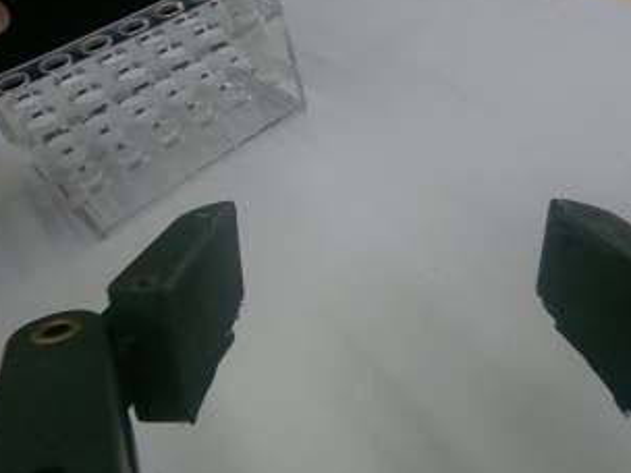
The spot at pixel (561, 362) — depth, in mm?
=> 170 mm
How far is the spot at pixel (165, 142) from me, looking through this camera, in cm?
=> 26.5 cm
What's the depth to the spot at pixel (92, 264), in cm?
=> 25.6 cm
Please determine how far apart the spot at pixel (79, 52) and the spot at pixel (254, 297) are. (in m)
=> 0.173 m
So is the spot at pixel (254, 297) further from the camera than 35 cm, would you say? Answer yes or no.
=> No
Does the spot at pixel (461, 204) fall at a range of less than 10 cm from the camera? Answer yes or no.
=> No
